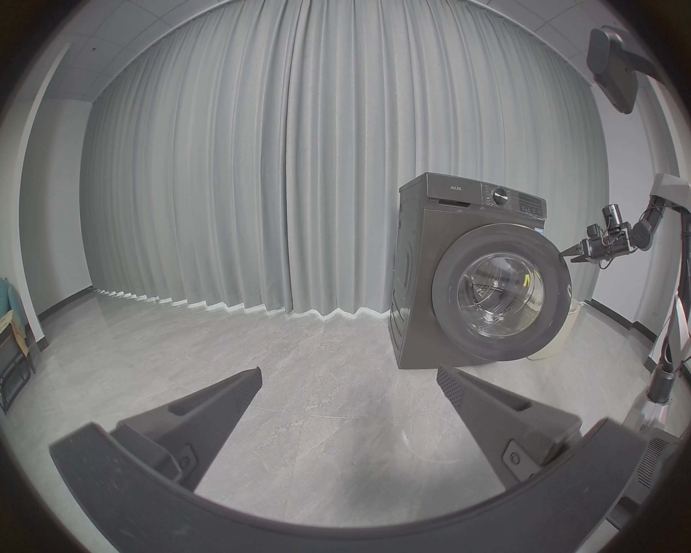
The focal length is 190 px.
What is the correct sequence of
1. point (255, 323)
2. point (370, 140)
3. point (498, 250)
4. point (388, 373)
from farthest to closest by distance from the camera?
point (255, 323) → point (370, 140) → point (388, 373) → point (498, 250)

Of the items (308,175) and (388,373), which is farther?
(308,175)

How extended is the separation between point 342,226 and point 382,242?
26.4 cm

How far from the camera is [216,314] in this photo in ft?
4.083

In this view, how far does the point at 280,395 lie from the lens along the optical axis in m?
0.678

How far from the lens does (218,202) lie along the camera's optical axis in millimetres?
1058

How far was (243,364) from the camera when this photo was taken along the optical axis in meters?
0.825

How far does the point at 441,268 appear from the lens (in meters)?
0.613

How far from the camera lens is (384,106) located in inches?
33.46

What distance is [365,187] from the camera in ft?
3.448

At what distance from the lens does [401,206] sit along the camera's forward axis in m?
0.881

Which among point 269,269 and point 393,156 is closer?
point 393,156

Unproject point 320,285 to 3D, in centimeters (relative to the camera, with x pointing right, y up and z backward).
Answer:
(-15.4, -5.8, -121.7)

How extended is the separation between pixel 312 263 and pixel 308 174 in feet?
1.823

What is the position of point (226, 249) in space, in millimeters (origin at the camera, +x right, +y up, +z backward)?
(-830, 193, -1178)

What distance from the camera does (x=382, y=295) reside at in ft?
4.068

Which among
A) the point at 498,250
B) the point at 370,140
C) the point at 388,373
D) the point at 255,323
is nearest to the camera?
the point at 498,250

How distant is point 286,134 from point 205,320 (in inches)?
53.43

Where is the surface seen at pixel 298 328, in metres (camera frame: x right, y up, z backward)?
(-0.296, -0.329, -1.158)

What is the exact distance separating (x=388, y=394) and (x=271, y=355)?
613 mm

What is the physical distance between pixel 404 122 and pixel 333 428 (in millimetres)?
1560

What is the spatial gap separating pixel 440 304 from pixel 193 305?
5.842 feet
